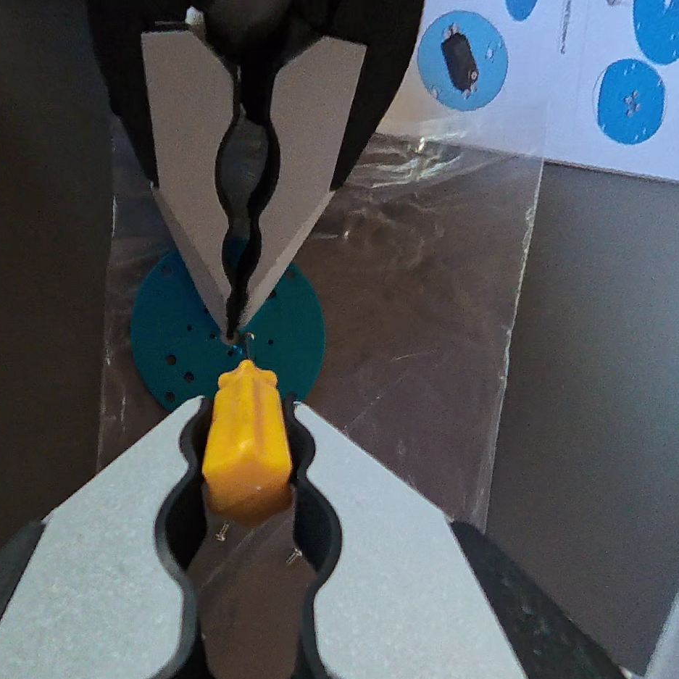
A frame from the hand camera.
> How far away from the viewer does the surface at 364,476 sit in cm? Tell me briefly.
Maybe 10.4 cm.
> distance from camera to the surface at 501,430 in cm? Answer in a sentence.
I'd say 27.5 cm.
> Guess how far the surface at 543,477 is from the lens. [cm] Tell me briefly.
Roughly 27.7 cm.
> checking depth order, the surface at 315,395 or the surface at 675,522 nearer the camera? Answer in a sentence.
That's the surface at 315,395.
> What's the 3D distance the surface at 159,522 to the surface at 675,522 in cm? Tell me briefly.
28.6 cm
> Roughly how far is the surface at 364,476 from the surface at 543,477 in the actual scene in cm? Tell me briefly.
Approximately 19.9 cm.
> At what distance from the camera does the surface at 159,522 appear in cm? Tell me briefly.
Roughly 8.7 cm from the viewpoint.
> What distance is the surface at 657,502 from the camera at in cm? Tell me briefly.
Somewhere near 29.2 cm.
